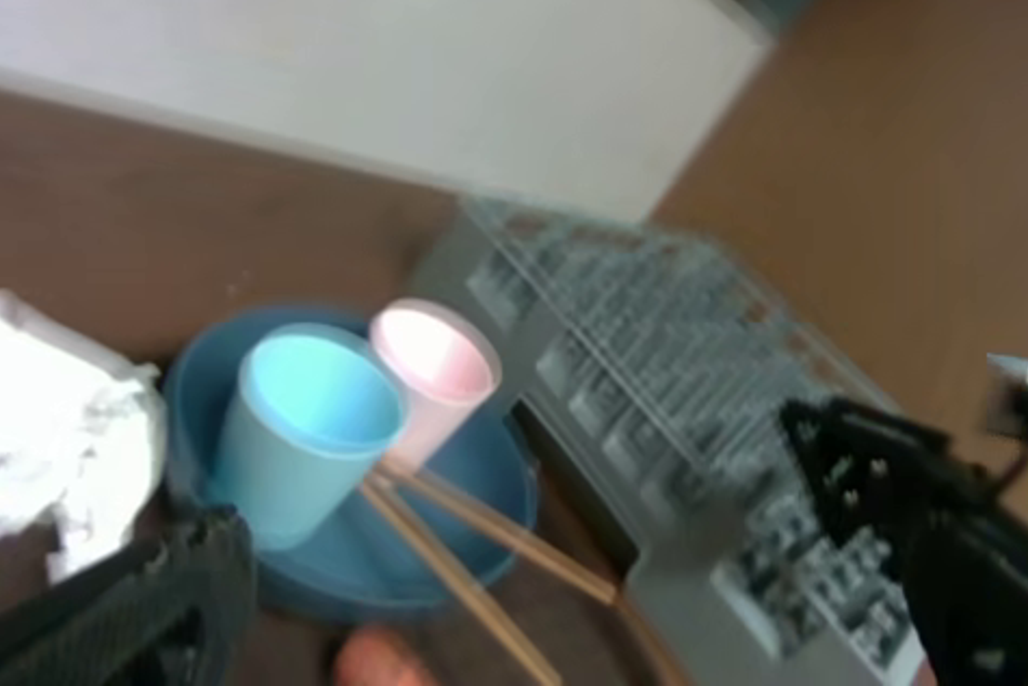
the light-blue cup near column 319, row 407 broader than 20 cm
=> No
